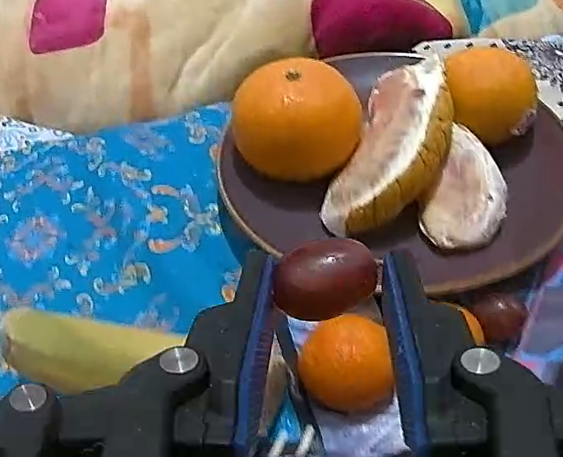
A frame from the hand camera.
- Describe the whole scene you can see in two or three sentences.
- My gripper is holding a small, dark reddish-brown oval fruit between its two jaws. Behind it is a plate with whole orange citrus fruit and peeled or cut pieces, and more fruit lies below and to the left, including a long yellow one. Everything rests on patterned fabrics, with a cream, multicoloured fabric item at the back.
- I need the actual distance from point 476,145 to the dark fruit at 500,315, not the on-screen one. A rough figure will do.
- Around 4 inches, point to point.
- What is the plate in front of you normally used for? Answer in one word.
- Serving
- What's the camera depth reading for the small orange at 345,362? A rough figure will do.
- I'd estimate 7 inches.
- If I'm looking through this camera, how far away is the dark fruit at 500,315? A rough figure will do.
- Close to 7 inches.
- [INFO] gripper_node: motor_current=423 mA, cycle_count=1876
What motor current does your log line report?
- 423 mA
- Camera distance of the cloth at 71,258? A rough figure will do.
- Somewhere near 10 inches.
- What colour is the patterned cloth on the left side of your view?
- Mostly bright blue
